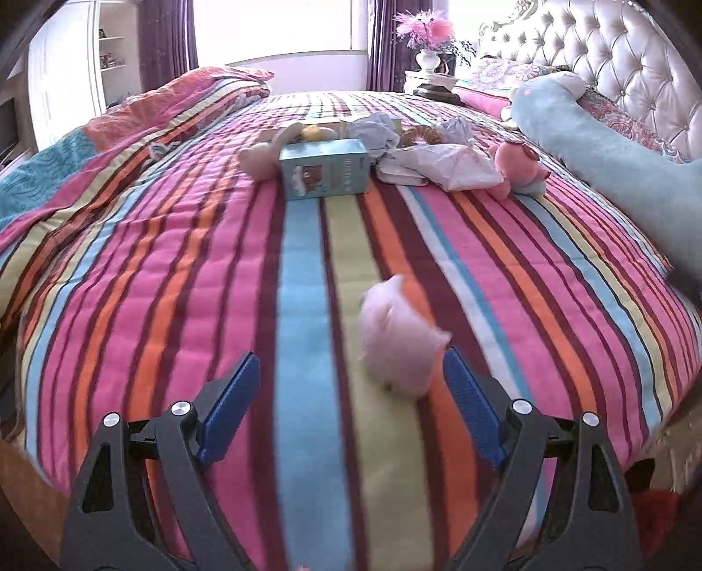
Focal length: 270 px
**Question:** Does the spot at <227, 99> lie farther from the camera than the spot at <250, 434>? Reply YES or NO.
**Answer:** YES

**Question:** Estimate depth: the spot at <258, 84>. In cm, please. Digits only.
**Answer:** 94.2

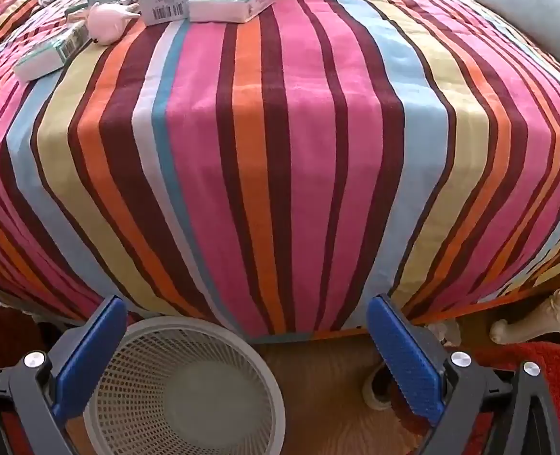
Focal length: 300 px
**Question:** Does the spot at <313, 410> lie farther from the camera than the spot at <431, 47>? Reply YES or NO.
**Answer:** YES

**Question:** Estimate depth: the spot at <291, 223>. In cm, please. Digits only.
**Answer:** 18.3

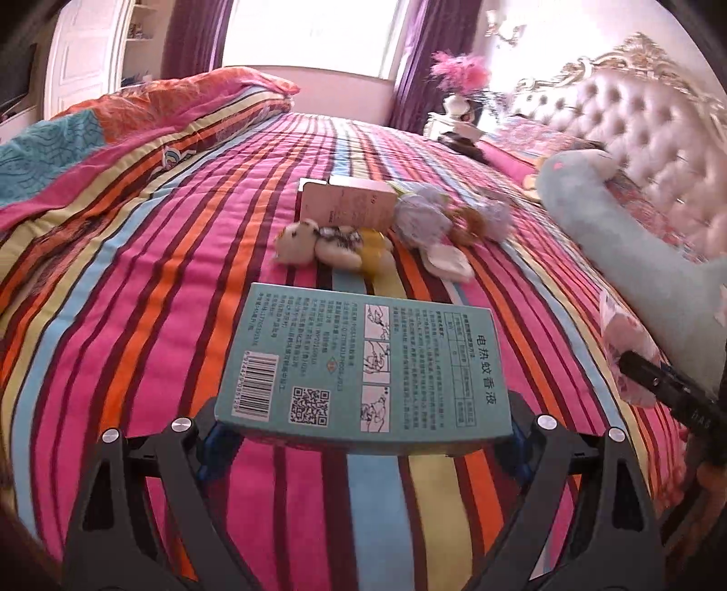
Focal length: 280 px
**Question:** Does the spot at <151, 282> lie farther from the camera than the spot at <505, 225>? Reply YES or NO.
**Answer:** NO

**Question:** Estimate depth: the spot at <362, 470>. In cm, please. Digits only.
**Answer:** 13.6

